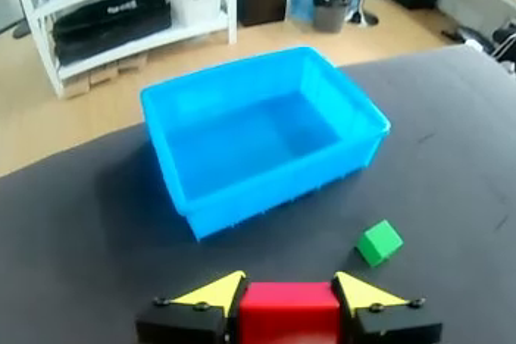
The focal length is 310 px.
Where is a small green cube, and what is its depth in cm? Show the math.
Location: (381, 241)
Edges: (361, 255), (395, 231)
Size in pixels = √((395 - 361)² + (255 - 231)²) = 42 px
True size ≈ 4.0 cm
Depth = focal length · true size / size in pixels = 310 · 4.0 / 42 = 29.5 cm
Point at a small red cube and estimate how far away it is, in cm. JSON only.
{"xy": [290, 321], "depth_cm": 9.4}
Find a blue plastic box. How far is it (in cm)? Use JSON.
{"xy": [253, 131], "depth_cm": 38.0}
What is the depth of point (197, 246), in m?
0.286
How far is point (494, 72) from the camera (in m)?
0.583
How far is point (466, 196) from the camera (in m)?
0.354
